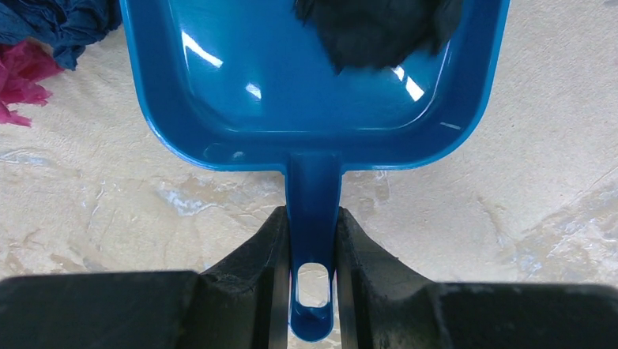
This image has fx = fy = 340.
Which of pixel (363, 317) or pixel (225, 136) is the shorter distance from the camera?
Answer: Pixel (363, 317)
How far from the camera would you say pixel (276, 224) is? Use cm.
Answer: About 12 cm
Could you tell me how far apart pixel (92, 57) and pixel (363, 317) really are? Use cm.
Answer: About 13 cm
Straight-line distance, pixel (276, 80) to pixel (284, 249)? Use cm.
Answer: About 6 cm
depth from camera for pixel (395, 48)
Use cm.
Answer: About 12 cm
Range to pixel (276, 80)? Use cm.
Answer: About 13 cm
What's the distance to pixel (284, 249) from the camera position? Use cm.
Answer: About 11 cm
